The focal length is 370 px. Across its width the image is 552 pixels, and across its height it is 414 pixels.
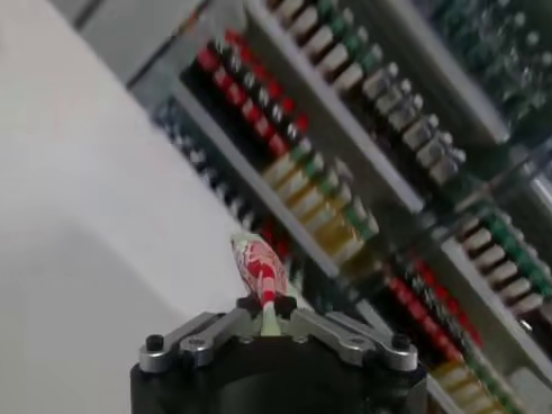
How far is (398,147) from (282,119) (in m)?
0.401

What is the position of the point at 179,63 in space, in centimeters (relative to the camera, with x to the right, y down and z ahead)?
(-32.7, -48.3, 123.2)

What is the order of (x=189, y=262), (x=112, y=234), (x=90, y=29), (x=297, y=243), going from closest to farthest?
(x=112, y=234) → (x=189, y=262) → (x=297, y=243) → (x=90, y=29)

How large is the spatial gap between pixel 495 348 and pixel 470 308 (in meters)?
0.246

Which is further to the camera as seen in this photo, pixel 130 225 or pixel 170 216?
pixel 170 216

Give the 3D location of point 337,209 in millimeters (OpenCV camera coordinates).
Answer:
(211, 10, 1305)

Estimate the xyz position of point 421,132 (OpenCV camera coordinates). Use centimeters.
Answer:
(47.5, -24.6, 127.0)

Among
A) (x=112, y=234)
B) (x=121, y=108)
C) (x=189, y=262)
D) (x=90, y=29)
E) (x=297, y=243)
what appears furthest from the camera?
(x=90, y=29)

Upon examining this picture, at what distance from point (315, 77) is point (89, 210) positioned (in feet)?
3.415

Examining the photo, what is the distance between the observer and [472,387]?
1404mm

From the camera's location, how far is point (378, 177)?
155.4 centimetres

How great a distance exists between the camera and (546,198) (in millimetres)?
1313

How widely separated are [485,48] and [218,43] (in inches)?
33.60

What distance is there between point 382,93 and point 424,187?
1.135 ft

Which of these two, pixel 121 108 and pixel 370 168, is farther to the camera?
pixel 370 168

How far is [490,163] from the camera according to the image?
122.1cm

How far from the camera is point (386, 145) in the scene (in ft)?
4.222

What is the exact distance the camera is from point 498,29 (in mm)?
1237

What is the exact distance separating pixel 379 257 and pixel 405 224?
152 millimetres

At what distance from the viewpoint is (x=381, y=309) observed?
4.523ft

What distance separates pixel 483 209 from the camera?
1172mm

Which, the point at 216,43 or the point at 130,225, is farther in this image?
the point at 216,43

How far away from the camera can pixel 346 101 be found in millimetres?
1261
